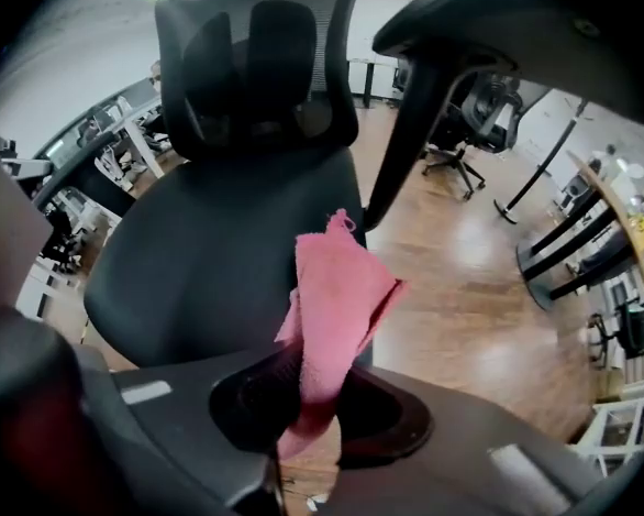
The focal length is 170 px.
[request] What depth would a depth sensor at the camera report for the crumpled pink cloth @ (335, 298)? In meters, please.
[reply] 0.084m
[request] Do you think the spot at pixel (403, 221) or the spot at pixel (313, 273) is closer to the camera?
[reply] The spot at pixel (313, 273)
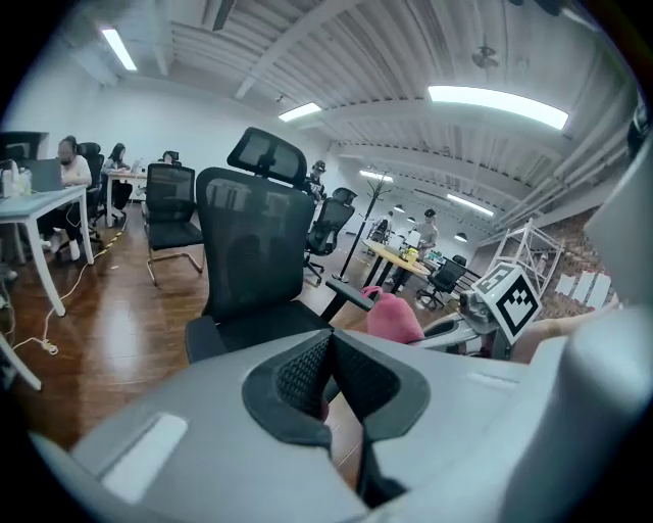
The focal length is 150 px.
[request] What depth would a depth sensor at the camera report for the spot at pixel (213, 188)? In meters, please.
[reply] 0.394m
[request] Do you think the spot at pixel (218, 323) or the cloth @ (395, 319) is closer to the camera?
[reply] The cloth @ (395, 319)
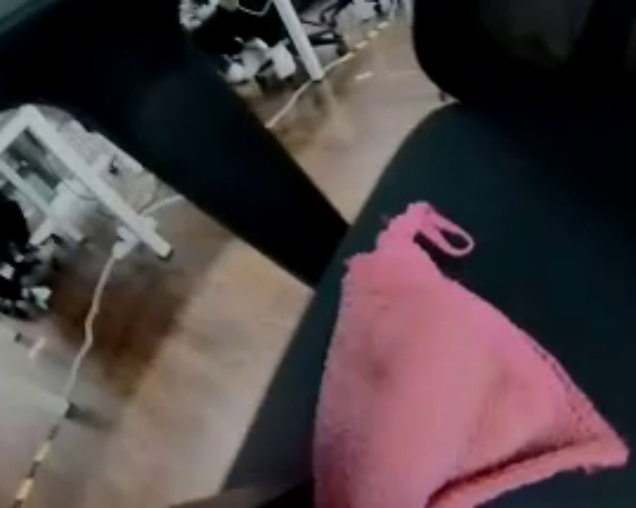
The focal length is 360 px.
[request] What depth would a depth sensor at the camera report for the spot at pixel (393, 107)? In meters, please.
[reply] 1.357m
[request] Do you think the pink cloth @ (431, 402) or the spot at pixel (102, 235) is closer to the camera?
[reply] The pink cloth @ (431, 402)
